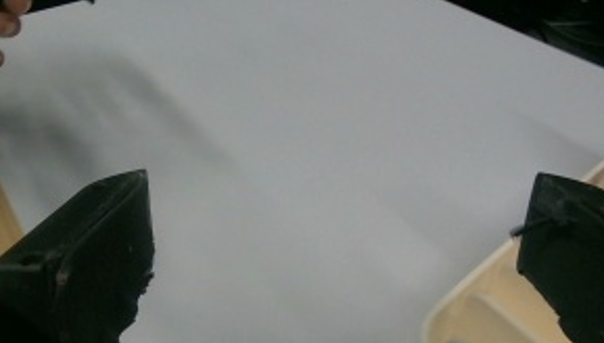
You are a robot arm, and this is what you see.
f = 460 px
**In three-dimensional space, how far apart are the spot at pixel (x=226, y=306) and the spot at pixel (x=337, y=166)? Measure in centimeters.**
Approx. 13.5 cm.

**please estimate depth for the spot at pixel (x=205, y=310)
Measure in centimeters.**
Approx. 25.1 cm.

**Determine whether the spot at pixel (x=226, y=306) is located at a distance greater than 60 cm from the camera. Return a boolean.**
False

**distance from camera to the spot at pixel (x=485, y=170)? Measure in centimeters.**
Approx. 33.8 cm.

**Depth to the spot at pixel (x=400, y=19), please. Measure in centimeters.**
Approx. 51.1 cm.

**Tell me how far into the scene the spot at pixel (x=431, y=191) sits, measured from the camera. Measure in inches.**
Approx. 12.7 in.

